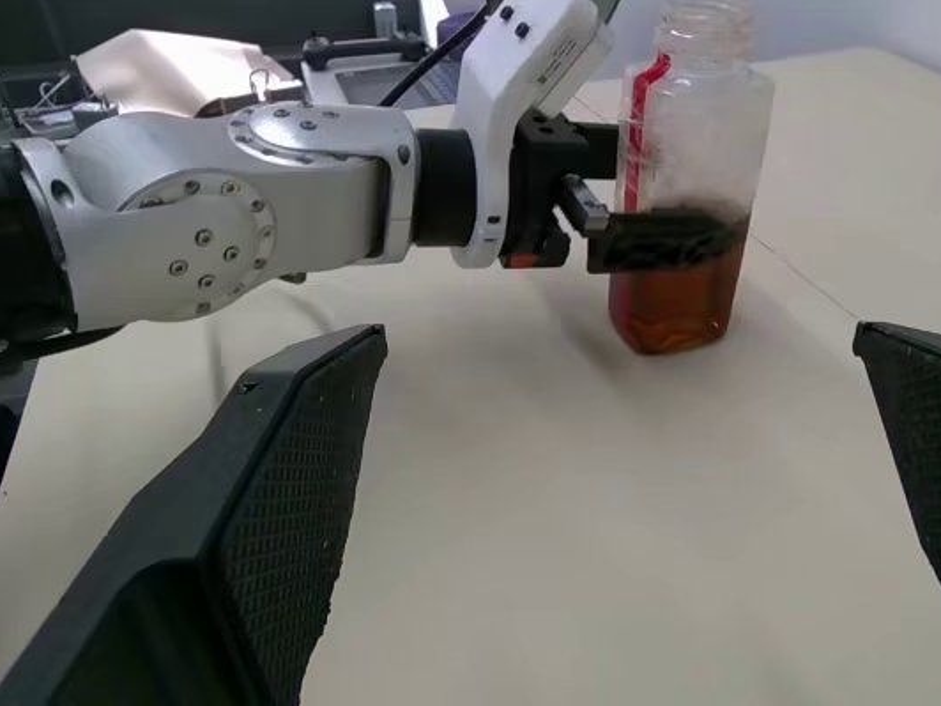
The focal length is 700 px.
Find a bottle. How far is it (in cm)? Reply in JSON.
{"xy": [696, 108], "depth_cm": 27.8}
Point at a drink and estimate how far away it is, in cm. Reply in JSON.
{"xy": [669, 312], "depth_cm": 32.7}
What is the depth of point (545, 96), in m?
0.257
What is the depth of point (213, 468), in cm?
6.4
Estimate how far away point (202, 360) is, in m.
0.322
